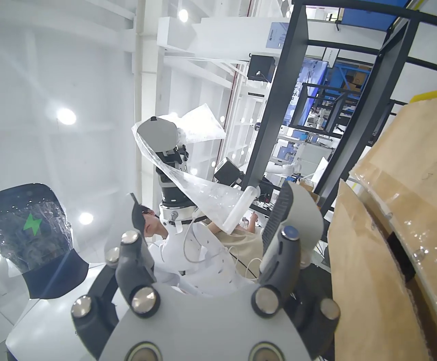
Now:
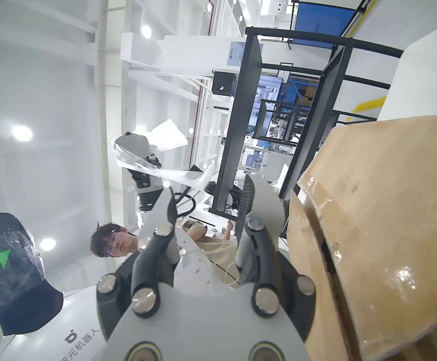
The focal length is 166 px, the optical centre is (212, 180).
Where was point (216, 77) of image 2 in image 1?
[253, 61]
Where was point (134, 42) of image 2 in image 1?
[171, 27]
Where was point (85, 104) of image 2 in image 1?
[124, 90]
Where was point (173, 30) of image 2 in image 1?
[210, 12]
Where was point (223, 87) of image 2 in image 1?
[260, 72]
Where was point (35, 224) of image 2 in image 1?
[78, 197]
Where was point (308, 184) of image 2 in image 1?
[366, 173]
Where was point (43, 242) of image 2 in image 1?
[82, 216]
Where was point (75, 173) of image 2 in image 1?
[114, 155]
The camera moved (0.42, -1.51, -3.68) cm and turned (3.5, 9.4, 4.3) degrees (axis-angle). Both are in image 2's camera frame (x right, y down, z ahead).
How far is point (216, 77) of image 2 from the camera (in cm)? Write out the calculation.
Same point in image 1: (253, 61)
Lens distortion: too large to triangulate
Depth ≈ 331.5 cm
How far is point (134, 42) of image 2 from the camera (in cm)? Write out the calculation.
Same point in image 1: (171, 27)
Lens distortion: too large to triangulate
Depth ≈ 277.6 cm
